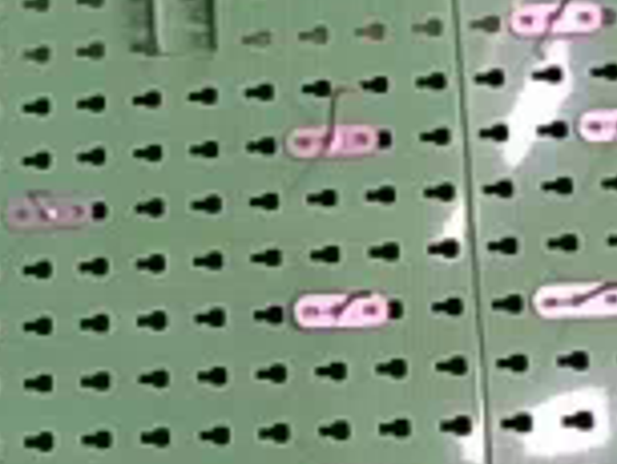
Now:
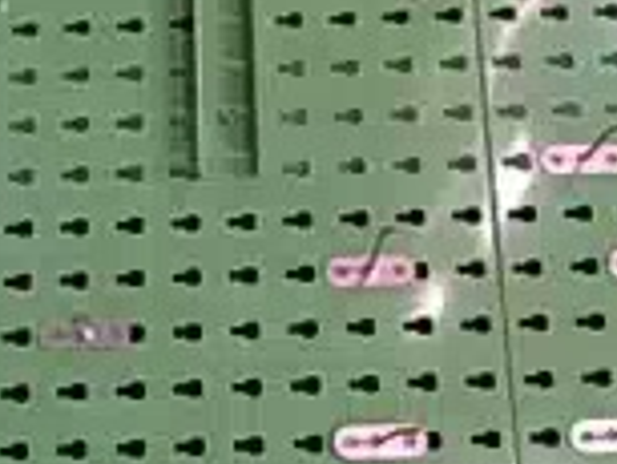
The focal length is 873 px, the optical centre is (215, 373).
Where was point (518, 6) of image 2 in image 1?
out of view
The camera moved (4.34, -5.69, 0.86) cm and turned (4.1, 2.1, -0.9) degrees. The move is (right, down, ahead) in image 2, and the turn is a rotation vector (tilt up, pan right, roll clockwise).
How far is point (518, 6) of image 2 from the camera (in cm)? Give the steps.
Match in image 1: out of view, so can't triangulate
Depth ≈ 81.8 cm
